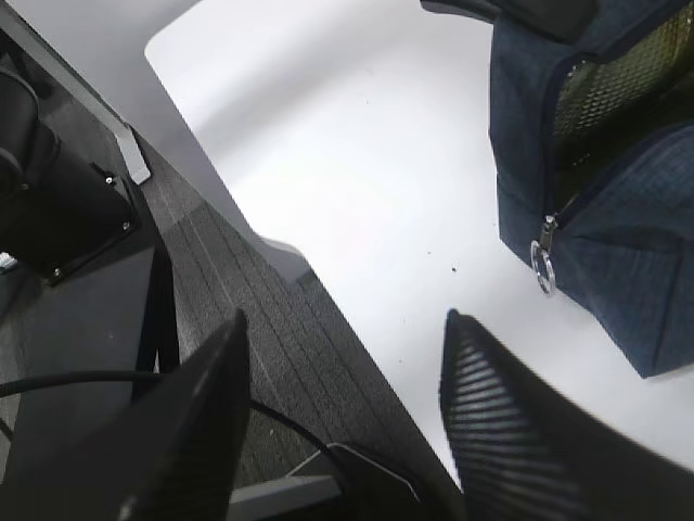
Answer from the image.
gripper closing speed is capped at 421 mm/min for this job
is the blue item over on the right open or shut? open
Camera distance of the point at 539,85? I need it in m. 0.224m
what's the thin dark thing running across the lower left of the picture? a black cable
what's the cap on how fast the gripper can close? 421 mm/min
Quick one: the table seen at 357,164 or the point at 58,106, which is farther out from the camera? the point at 58,106
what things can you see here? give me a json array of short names ["white table", "navy fabric pouch", "zipper pull with ring", "black ridged gripper fingers", "black cable", "dark floor"]
